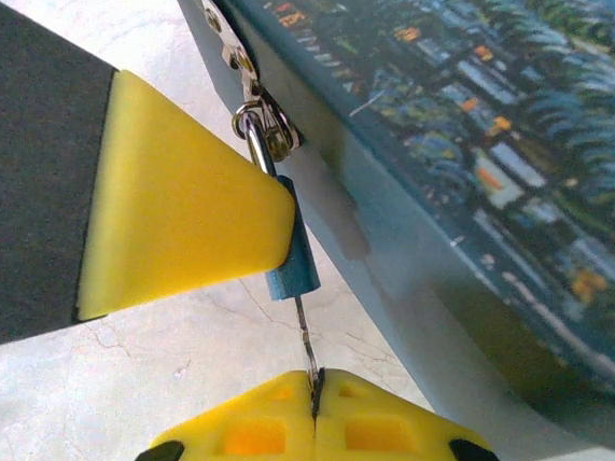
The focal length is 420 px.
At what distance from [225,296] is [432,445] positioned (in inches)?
5.81

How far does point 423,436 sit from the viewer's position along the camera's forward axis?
0.209 feet

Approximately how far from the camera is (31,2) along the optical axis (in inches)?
17.32

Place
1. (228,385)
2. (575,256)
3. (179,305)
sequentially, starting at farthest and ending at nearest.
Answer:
1. (179,305)
2. (228,385)
3. (575,256)

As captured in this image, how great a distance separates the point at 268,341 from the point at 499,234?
15.2 cm

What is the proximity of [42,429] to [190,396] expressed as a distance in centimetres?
10.7

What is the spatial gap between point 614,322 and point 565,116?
21mm

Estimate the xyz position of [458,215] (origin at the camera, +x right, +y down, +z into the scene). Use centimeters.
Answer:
(1.4, -0.1, 4.1)

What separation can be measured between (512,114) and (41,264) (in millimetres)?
57

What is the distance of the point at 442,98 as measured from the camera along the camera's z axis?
0.047m

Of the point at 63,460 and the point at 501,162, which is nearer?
the point at 501,162

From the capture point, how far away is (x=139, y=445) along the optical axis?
0.195 metres

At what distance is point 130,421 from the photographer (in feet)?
0.662

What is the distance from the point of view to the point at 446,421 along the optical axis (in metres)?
0.068

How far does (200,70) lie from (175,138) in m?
0.224

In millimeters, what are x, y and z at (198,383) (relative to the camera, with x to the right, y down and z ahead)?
(-49, 69, 190)

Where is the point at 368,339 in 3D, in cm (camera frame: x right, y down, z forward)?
(2.3, 4.1, 15.9)

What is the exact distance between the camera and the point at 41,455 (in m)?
0.224

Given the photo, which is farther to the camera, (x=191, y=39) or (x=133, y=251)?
(x=191, y=39)

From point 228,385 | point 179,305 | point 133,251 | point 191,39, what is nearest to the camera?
point 133,251

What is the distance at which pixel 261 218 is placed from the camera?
0.075 m

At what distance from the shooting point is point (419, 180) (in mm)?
43

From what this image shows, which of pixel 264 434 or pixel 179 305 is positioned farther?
pixel 179 305
